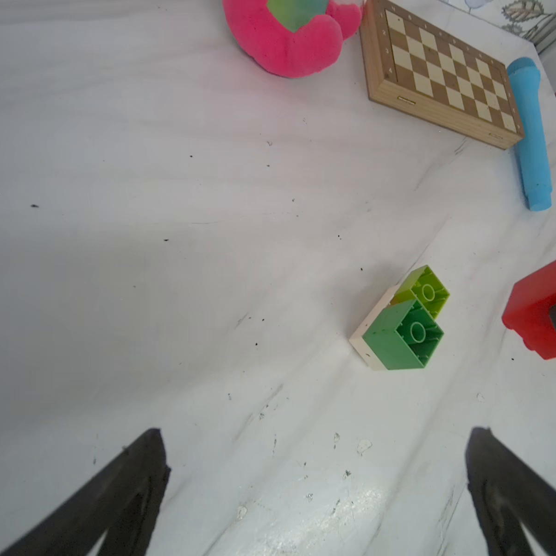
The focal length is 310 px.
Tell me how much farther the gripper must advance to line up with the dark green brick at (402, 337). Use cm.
approx. 9.9 cm

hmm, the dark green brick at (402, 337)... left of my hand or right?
right

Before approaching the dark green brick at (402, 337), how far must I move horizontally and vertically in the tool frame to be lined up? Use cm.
right: 5.5 cm, down: 3.8 cm

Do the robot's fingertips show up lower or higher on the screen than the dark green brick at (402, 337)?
lower

